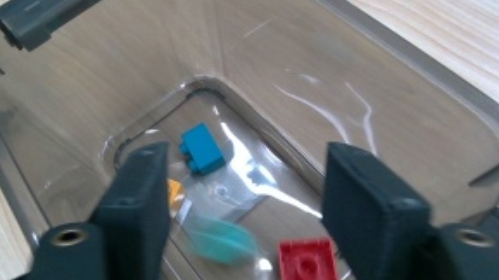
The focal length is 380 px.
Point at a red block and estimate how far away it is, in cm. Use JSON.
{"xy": [309, 268], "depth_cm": 22.4}
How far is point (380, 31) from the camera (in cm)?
15.9
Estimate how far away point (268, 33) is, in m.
0.234
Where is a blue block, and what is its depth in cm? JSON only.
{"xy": [204, 149], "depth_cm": 26.9}
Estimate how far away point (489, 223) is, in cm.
11.9
